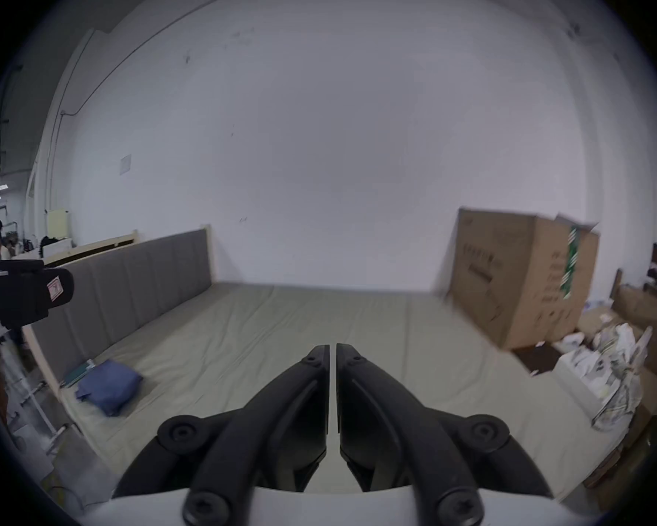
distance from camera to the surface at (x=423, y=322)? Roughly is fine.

About 82 cm

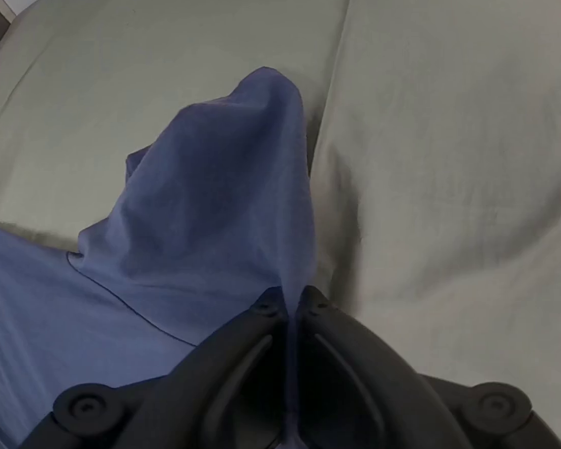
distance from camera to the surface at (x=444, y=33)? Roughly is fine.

About 18 cm

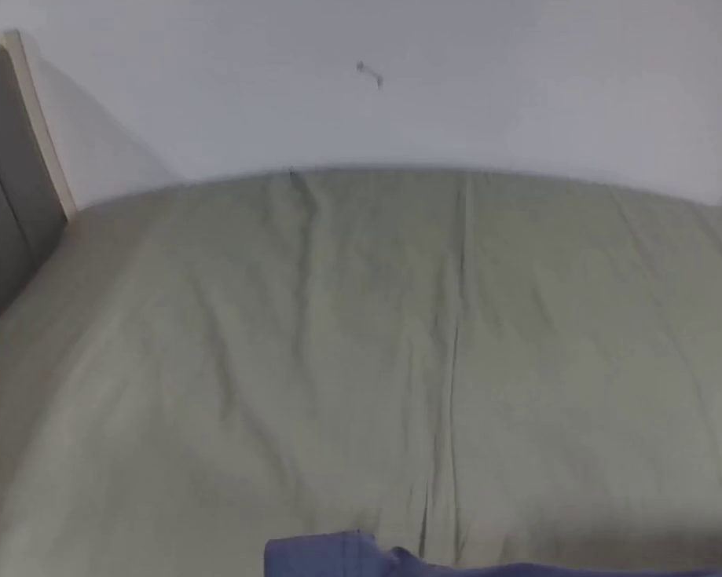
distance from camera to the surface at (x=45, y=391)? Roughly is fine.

About 39 cm

